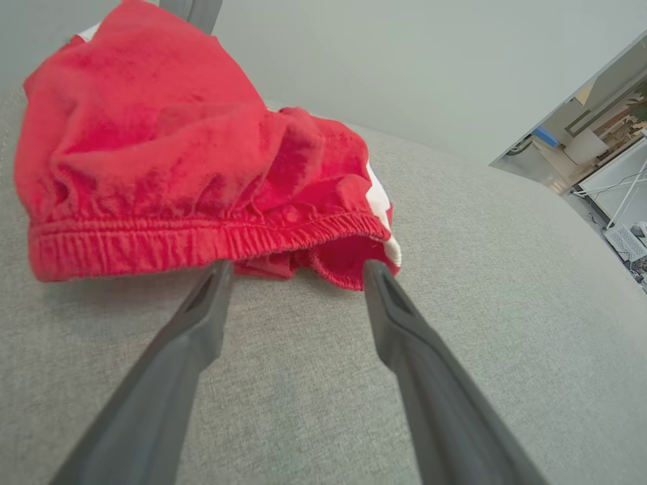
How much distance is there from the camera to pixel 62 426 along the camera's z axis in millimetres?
110

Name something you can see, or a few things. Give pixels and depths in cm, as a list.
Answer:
- grey seat (293,404): 14.9 cm

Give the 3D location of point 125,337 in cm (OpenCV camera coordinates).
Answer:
(-8.5, 4.1, 13.2)

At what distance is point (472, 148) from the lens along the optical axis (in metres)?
0.972

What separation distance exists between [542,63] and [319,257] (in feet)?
2.909

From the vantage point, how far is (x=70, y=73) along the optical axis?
12.4 cm

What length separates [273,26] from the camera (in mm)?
508

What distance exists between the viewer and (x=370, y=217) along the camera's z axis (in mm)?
165

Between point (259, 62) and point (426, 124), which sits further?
point (426, 124)

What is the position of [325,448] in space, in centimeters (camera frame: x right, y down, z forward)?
(0.1, 9.0, 14.5)

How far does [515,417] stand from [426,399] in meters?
0.202

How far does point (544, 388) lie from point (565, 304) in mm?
154

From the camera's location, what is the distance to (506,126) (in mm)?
946

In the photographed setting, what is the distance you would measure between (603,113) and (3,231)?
4.689 metres

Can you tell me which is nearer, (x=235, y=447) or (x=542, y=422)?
(x=235, y=447)

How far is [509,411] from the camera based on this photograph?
0.222 meters

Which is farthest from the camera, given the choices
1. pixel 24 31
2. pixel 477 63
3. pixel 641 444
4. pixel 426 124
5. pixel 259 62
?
pixel 426 124

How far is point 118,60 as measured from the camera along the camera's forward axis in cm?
14.3
